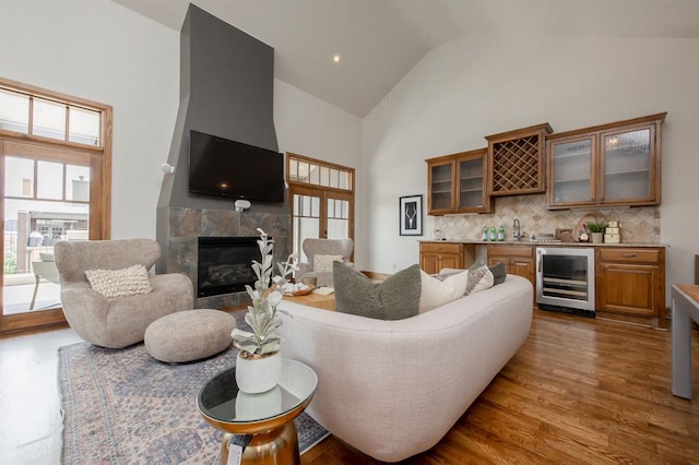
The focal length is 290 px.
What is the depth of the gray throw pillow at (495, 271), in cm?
197.8
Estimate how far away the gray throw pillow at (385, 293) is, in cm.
124.1
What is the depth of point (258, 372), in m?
0.971
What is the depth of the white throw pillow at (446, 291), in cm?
148.0
